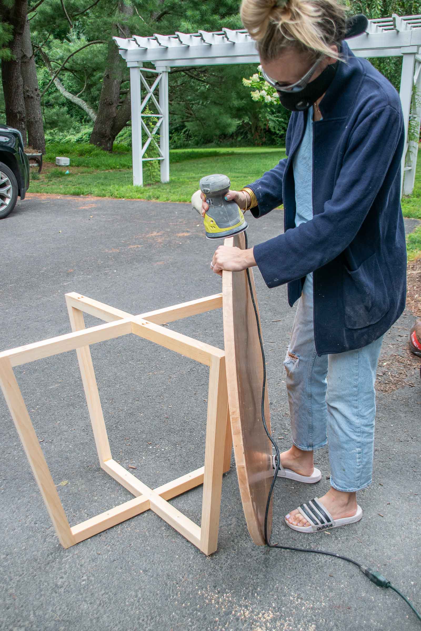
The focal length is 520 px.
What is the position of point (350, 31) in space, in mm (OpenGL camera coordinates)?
(443, 902, -1645)

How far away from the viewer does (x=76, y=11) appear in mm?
19688

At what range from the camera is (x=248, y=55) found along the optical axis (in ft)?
34.7

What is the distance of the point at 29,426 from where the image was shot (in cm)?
194

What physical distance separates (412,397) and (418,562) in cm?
142

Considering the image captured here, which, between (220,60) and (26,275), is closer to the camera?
(26,275)

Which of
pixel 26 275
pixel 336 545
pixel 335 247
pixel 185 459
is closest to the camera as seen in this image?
pixel 335 247

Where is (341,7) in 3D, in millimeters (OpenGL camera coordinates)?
(393, 925, -1556)

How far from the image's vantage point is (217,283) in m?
5.62

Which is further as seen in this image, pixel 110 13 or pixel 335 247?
pixel 110 13

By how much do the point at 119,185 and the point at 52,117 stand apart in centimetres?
1922

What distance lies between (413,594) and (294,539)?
50 centimetres

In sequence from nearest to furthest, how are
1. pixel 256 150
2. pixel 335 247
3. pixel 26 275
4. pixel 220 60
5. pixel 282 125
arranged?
pixel 335 247 < pixel 26 275 < pixel 220 60 < pixel 256 150 < pixel 282 125

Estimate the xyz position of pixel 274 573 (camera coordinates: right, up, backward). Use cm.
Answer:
(25, -100, -201)

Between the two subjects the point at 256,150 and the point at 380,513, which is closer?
the point at 380,513

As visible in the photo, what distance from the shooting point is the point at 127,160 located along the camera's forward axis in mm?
17719

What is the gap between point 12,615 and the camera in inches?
72.2

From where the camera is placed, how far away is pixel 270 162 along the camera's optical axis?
18.0 m

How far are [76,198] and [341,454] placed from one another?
395 inches

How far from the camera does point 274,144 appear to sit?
31.3 m

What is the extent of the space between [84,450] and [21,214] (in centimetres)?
730

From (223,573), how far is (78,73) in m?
25.6

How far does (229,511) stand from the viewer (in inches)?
93.7
